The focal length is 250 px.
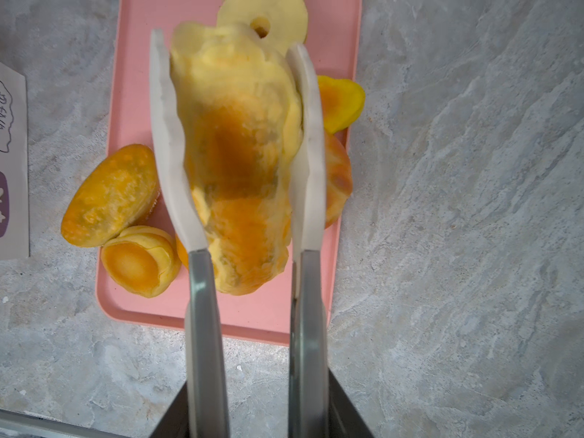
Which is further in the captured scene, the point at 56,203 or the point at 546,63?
the point at 546,63

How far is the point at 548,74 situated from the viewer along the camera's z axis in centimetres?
30.7

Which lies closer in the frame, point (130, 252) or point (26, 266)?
point (130, 252)

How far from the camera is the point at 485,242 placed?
294mm

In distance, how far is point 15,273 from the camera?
259mm

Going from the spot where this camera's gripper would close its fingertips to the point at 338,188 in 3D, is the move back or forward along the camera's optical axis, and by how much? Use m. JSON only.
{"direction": "forward", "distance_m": 0.156}

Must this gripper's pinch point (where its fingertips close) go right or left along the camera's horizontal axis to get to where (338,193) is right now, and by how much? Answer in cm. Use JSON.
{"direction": "right", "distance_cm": 5.5}

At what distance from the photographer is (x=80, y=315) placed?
0.261 m

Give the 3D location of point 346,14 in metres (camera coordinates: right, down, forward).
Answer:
(0.056, -0.207, 0.295)

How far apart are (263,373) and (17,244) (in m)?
0.321

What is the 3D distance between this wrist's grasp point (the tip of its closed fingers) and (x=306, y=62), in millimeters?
115

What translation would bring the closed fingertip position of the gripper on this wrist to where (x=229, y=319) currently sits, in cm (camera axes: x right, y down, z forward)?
(-5.9, 5.1, 17.9)

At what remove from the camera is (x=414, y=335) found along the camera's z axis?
283 mm

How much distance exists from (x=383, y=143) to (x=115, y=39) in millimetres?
334

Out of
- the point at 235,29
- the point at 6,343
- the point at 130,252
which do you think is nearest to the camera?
the point at 235,29

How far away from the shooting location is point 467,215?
0.294 metres

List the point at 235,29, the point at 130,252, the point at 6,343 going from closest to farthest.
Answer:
the point at 235,29 < the point at 130,252 < the point at 6,343

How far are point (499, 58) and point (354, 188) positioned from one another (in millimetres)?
195

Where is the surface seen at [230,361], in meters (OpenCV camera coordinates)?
(-0.073, 0.155, 0.268)

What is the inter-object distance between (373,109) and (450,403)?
12.28 inches

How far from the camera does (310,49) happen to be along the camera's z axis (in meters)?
0.291

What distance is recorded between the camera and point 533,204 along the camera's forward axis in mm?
299

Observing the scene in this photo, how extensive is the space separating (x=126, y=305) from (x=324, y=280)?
23.3 centimetres

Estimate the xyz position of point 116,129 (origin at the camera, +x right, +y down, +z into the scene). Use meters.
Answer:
(-0.206, -0.098, 0.271)

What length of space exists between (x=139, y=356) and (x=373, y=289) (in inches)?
11.12

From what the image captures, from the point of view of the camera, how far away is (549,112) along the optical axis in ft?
1.002

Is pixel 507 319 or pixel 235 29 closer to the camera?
pixel 235 29
